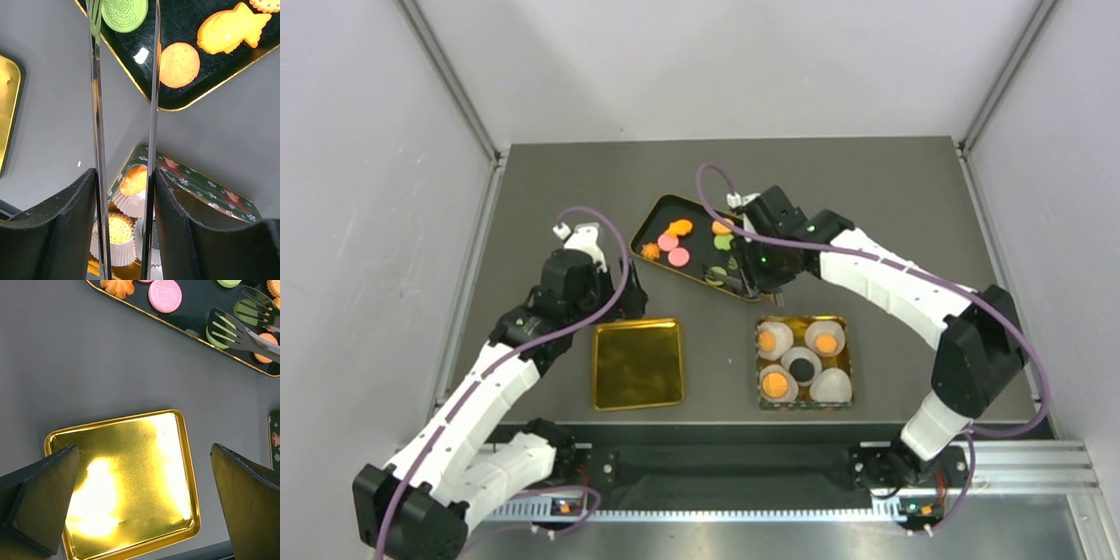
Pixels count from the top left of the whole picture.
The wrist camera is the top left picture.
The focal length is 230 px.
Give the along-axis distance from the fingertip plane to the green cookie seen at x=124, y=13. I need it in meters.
Close to 0.151 meters.
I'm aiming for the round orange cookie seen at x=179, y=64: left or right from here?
Right!
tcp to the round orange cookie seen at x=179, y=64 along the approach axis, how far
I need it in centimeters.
12.2 centimeters along the approach axis.
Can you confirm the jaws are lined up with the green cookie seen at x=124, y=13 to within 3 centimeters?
no
